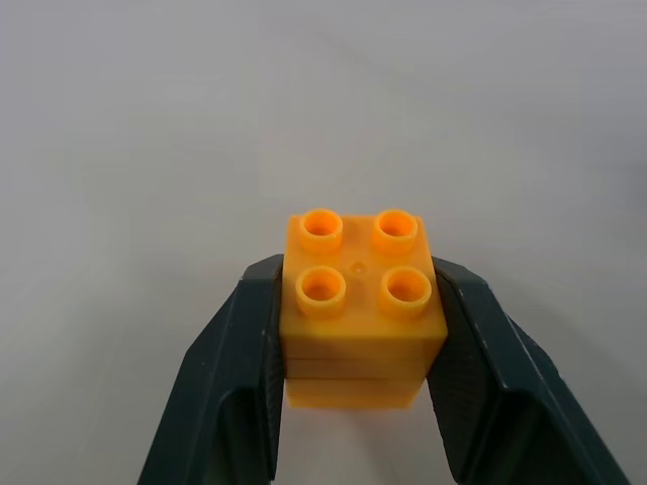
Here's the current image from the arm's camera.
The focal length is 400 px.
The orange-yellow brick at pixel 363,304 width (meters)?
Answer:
~0.031 m
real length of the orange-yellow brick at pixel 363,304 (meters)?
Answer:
~0.046 m
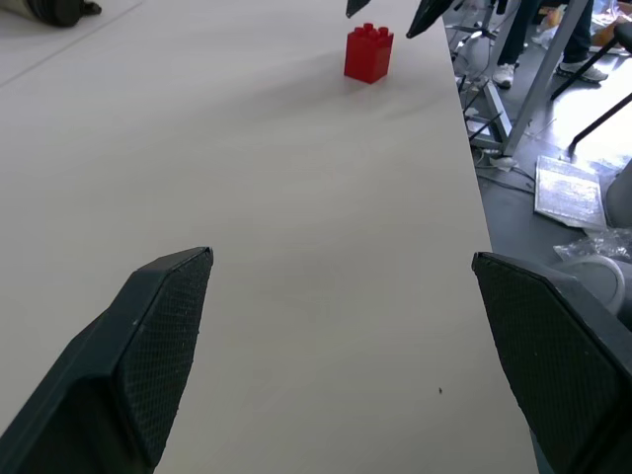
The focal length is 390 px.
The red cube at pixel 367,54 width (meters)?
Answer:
~0.040 m
